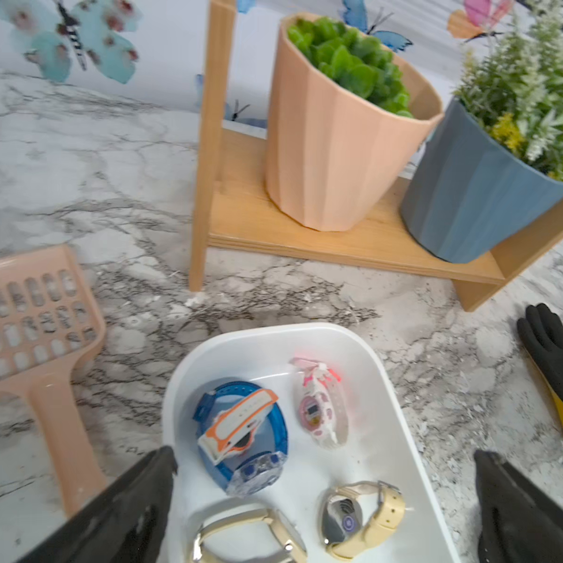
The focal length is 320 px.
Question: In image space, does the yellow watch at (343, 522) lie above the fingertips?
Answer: no

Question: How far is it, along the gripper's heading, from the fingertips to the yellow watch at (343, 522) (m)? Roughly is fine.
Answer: 0.07 meters

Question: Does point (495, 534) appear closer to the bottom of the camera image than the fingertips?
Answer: yes

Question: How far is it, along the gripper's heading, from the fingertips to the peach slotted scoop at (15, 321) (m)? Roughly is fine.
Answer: 0.14 meters

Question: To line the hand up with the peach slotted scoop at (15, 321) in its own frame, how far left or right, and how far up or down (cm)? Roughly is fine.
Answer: left by 23 centimeters / down by 4 centimeters

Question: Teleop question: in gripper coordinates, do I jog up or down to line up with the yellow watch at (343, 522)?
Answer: down

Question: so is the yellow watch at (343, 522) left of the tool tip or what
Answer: no

